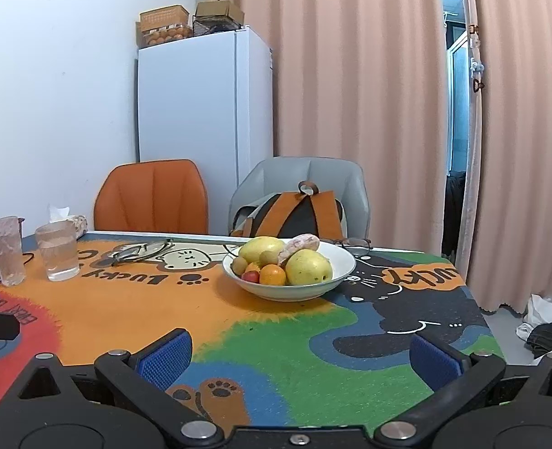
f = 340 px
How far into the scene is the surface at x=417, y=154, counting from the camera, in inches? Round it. 63
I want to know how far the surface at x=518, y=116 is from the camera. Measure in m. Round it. 1.37
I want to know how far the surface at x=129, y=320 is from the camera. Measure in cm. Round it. 42
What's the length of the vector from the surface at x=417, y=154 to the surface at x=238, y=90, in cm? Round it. 93
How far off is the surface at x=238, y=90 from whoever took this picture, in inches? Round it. 51
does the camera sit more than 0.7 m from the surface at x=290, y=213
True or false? True
